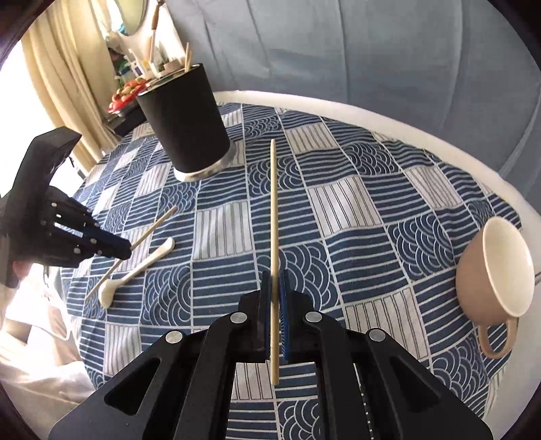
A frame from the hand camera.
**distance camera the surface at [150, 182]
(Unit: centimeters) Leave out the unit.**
33.8

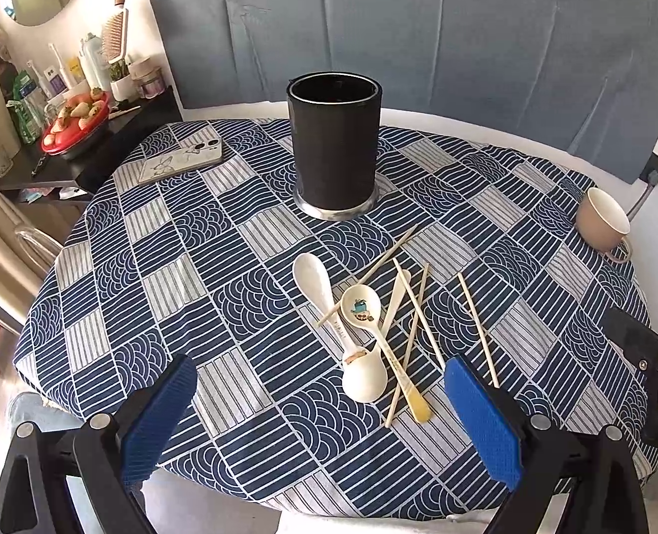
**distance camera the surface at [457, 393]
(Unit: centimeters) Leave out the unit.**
10.1

